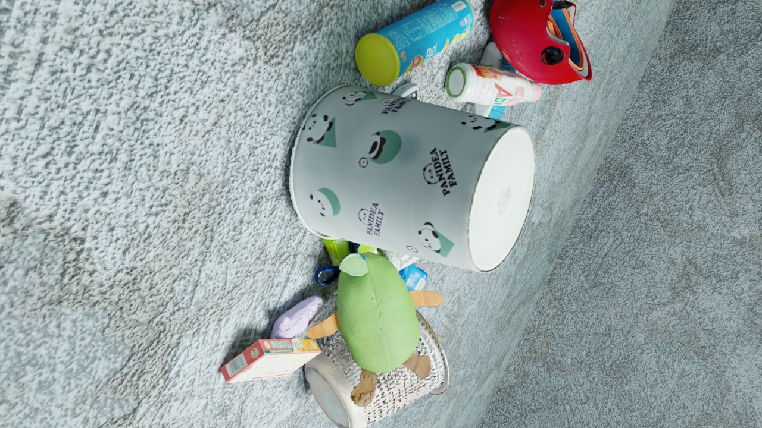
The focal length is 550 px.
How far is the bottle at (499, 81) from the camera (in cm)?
100.8
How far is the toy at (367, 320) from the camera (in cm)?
86.9
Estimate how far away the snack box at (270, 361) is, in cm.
82.8
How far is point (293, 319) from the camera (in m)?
0.831
